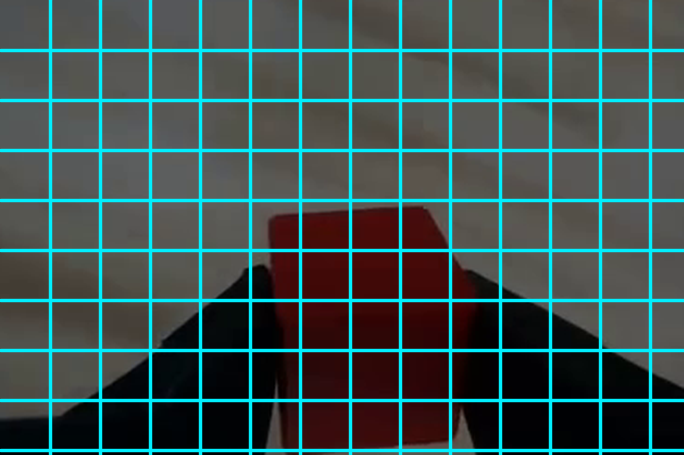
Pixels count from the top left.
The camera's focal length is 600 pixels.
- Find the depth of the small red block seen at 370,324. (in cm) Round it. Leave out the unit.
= 9
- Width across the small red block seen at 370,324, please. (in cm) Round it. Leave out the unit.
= 3
